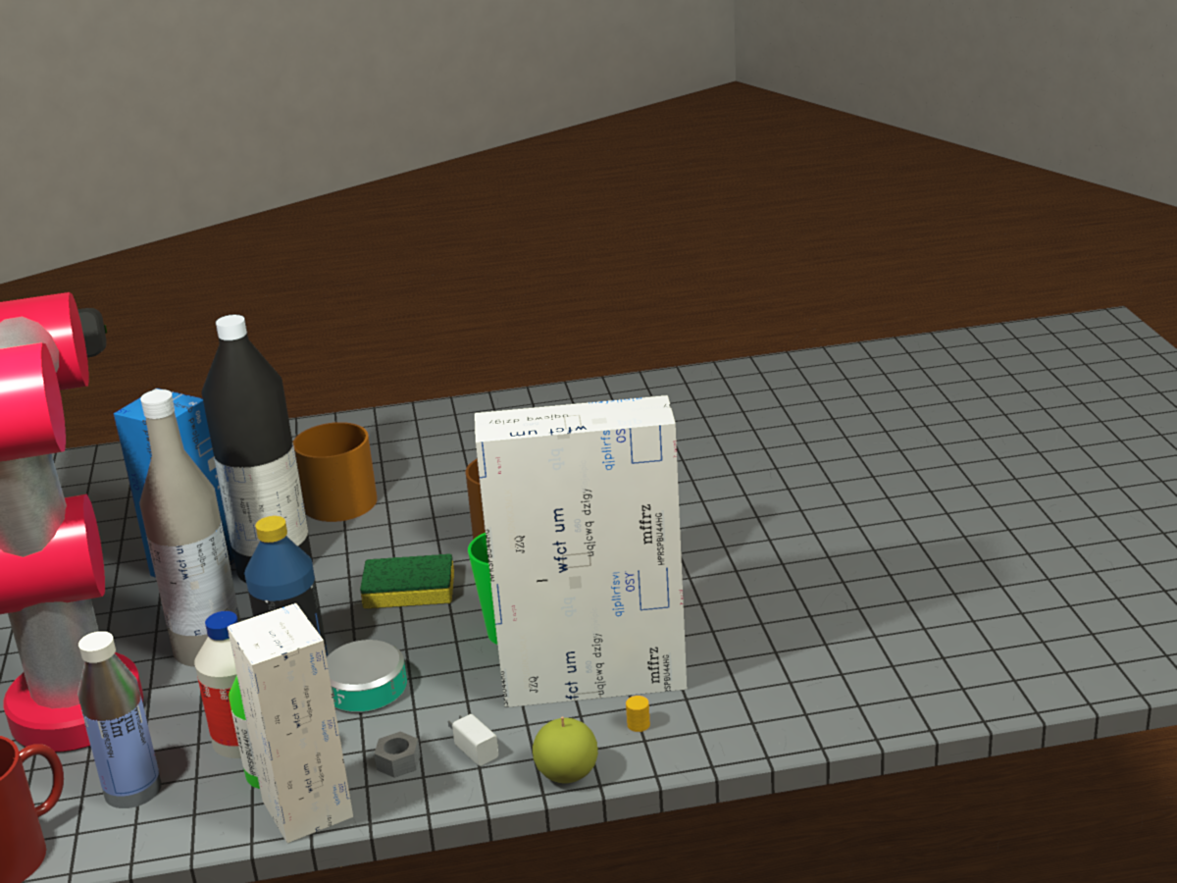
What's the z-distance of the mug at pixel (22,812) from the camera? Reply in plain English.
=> 1.43 metres, roughly.
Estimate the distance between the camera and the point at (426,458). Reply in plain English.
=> Maybe 2.10 metres.
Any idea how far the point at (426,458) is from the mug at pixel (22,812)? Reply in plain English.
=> It comes to 0.79 metres.
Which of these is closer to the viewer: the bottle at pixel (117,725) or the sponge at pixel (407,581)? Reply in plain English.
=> It's the bottle.
